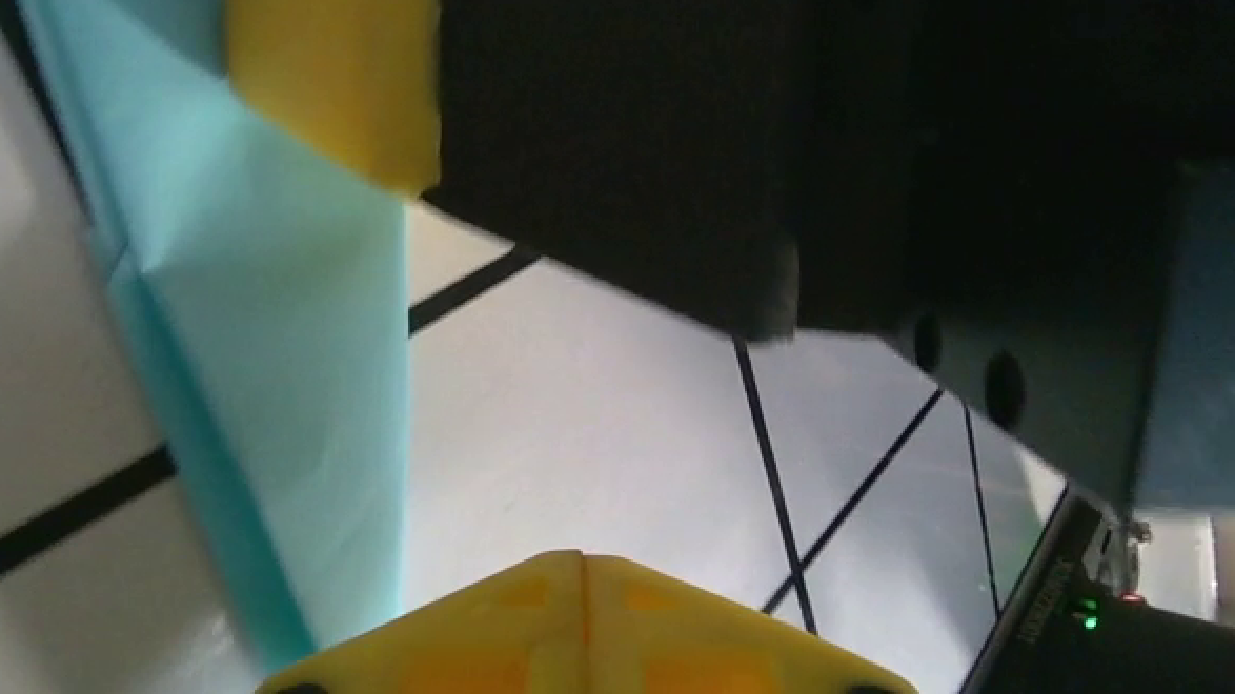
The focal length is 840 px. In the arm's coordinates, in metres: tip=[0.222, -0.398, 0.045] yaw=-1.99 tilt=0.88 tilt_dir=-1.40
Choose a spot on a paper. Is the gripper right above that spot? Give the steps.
Paper: pixel (272, 356)
Where the gripper would land: (399, 531)
Error right in the picture ≈ -0.019 m
Error up in the picture ≈ 0.026 m
Picture right, in the arm's axes = (cos(yaw), sin(yaw)) = (cos(-1.99), sin(-1.99)) = (-0.407, -0.913)
Picture up, in the arm's axes = (-sin(yaw), cos(yaw)) = (0.913, -0.407)
Move = error right × picture right + error up × picture up = -0.019 × (-0.407, -0.913) + 0.026 × (0.913, -0.407) = (0.031, 0.007) m
Target = tip + move = (0.222, -0.398) + (0.031, 0.007) = (0.253, -0.391) m
Length of the move = √(0.031² + 0.007²) = 0.032 m
Lined up (within 0.02 m)? 0.032 ≥ 0.02, so no
